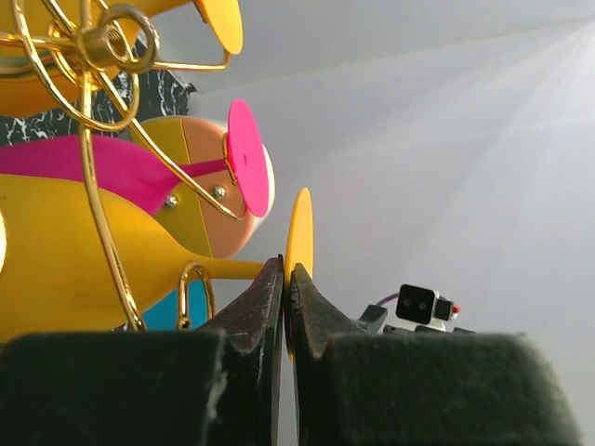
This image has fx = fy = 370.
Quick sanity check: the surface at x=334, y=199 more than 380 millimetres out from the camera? yes
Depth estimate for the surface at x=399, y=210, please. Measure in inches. approx. 30.4 inches
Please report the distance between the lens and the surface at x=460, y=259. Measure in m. approx. 0.720 metres
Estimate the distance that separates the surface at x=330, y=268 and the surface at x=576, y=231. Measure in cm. approx. 47.1 centimetres
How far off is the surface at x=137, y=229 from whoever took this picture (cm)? approx. 16.1 centimetres
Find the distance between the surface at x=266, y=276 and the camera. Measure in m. approx. 0.127 metres
